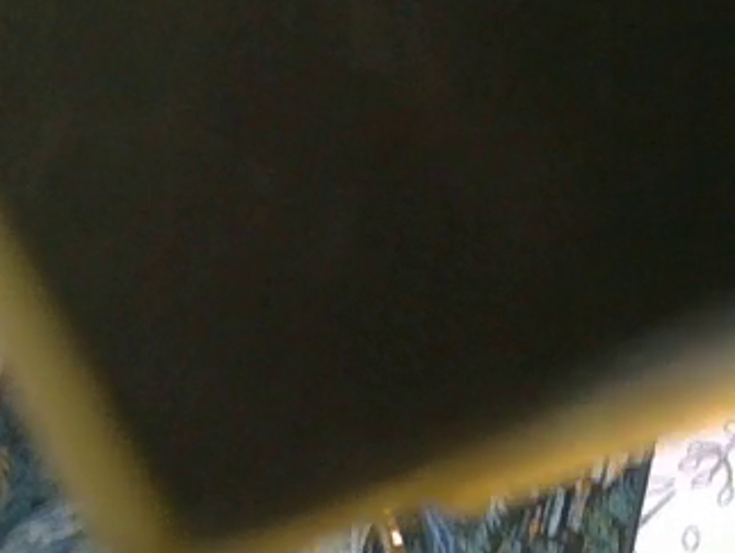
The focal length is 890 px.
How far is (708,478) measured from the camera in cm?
23.2

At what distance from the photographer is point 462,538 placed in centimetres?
15.7

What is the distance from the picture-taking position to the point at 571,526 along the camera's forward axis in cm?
15.6

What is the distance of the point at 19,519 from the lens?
6.55 inches

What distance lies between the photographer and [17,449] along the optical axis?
0.173 m

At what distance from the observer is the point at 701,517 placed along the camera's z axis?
227 millimetres

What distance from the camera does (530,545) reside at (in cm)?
15.5
